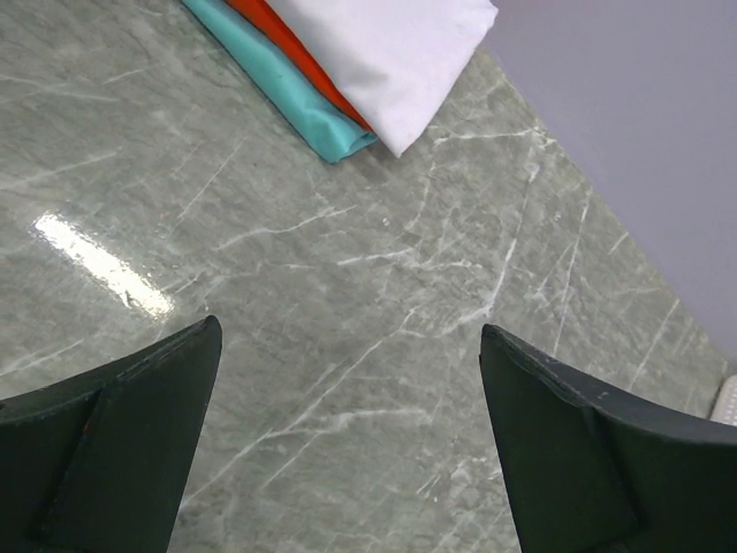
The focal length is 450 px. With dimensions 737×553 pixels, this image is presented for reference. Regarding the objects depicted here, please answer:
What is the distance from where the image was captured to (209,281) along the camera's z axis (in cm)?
33.2

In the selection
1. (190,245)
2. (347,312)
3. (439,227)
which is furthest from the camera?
(439,227)

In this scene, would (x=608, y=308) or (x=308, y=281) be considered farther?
(x=608, y=308)

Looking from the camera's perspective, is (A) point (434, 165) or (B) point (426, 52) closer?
(B) point (426, 52)

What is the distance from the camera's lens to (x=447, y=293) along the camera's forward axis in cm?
44.5

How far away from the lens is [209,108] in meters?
0.35

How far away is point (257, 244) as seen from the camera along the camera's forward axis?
355mm

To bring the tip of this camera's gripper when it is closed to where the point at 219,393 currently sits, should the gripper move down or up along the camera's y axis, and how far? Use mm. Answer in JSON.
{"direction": "down", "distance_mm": 65}

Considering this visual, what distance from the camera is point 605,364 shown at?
558mm

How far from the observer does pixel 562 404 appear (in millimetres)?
87

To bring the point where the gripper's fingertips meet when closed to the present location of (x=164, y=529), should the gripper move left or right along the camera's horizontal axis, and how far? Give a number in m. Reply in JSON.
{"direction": "left", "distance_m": 0.045}

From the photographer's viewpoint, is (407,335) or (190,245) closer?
(190,245)

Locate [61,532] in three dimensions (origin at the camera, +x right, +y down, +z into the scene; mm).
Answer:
(-52, 43, 76)

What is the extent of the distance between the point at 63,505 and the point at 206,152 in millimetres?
311

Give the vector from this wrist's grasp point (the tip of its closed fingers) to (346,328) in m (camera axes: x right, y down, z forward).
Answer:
(-0.012, 0.024, 0.234)

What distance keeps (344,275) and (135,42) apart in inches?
9.36

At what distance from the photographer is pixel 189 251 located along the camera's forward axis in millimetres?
328

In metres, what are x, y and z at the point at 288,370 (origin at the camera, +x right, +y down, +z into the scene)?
(-0.061, 0.071, 0.353)

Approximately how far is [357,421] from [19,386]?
0.23 metres

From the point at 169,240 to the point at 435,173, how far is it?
26.5cm

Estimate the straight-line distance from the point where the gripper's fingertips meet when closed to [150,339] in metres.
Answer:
0.21

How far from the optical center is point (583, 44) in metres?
0.47

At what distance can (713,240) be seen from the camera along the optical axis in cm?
57.3

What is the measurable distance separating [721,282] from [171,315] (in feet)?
2.29

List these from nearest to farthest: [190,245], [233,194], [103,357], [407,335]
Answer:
[103,357], [190,245], [233,194], [407,335]

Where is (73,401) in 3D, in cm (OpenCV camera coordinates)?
(-5.3, 2.2, 8.1)

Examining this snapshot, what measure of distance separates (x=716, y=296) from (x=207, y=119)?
70.6 centimetres
